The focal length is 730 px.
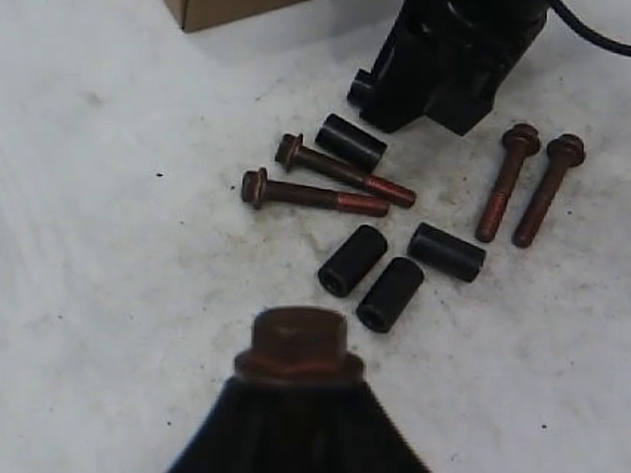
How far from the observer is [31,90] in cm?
35.6

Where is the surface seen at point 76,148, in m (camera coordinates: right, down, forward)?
(-0.115, -0.042, 0.346)

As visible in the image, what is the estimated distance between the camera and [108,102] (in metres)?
0.364

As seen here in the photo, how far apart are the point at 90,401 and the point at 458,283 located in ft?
0.588

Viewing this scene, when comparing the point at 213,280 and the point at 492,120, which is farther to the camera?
the point at 492,120

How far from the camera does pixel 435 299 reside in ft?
1.154

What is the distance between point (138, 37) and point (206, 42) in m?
0.037

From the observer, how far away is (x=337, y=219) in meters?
0.361

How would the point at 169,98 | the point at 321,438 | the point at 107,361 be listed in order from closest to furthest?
the point at 321,438 → the point at 107,361 → the point at 169,98

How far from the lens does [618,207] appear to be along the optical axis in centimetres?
40.6

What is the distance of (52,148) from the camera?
0.343 metres

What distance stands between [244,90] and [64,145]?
9.9cm

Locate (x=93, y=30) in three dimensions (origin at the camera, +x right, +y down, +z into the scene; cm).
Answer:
(-11.8, -11.0, 38.4)

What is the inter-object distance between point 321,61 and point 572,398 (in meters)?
0.217

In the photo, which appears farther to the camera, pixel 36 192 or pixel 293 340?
pixel 36 192

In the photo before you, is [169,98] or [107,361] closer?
[107,361]

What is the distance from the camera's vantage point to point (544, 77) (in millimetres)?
443

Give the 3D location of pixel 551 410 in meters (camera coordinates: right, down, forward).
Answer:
(0.106, 0.078, 0.338)

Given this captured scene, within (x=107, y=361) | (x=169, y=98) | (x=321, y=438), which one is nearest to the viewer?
(x=321, y=438)

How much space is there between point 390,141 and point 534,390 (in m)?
0.145

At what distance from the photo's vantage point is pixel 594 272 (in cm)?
38.1

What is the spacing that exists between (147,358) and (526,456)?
0.169 m

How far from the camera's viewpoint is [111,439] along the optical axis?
0.939ft
